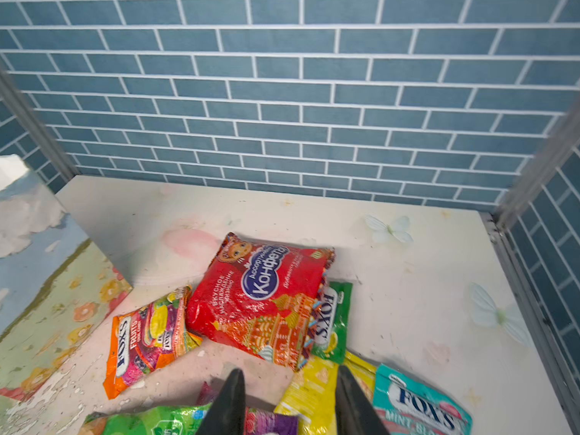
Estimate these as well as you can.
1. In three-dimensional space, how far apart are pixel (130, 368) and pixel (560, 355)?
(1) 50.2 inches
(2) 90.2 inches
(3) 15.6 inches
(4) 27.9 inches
(4) 27.9 inches
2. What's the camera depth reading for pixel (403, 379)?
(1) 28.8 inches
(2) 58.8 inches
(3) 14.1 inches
(3) 14.1 inches
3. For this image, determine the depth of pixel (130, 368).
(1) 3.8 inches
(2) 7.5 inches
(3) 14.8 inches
(3) 14.8 inches
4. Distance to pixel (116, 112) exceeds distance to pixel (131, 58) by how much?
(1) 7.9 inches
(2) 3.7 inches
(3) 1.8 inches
(2) 3.7 inches
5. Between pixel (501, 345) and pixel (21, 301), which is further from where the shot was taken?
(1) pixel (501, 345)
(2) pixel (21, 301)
(1) pixel (501, 345)
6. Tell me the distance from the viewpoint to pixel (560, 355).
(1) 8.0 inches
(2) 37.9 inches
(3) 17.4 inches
(3) 17.4 inches
